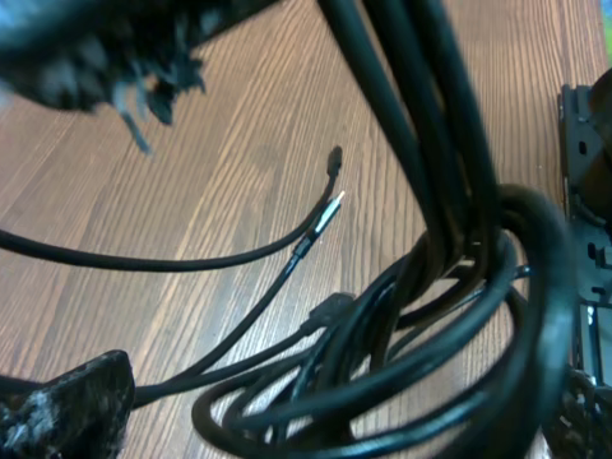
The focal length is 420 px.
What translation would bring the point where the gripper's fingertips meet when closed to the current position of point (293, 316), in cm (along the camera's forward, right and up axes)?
(28.1, -1.8, -4.5)

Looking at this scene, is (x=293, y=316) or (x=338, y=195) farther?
(x=338, y=195)

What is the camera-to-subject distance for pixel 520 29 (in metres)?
0.499

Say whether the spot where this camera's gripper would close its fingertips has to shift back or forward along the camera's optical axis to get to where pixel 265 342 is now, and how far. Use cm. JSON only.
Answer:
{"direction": "forward", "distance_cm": 27.4}

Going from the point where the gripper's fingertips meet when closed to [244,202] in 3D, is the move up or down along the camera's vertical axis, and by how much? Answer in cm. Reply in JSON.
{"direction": "up", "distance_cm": 6.3}

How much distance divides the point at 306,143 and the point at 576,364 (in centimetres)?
33.3

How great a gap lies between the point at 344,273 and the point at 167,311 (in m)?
0.170

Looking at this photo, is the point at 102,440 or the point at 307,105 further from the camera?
the point at 307,105

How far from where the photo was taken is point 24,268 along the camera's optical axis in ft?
1.481

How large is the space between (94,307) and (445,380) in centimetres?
33.0

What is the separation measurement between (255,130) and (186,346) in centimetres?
25.0

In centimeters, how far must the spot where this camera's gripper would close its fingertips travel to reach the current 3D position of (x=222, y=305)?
31.2

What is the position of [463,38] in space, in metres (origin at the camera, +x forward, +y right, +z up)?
(0.506, 0.199, 0.241)

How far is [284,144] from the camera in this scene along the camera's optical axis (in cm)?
47.3

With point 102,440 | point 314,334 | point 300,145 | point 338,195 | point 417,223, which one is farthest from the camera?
point 300,145

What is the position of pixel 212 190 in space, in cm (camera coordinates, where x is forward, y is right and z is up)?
(45.9, -10.0, 4.2)

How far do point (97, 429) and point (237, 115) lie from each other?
1.504ft

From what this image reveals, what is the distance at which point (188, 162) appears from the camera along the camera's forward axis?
0.484 m

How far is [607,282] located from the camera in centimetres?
31.3

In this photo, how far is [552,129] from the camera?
1.386 feet

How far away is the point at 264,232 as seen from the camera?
0.423m

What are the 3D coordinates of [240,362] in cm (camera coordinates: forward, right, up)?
(36.4, -5.6, -11.5)

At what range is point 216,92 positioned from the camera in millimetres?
532

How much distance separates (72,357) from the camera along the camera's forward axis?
0.394m

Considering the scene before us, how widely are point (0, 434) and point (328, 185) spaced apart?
1.266 feet

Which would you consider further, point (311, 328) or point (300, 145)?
point (300, 145)

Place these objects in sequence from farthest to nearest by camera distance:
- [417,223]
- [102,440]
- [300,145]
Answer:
[300,145] > [417,223] > [102,440]
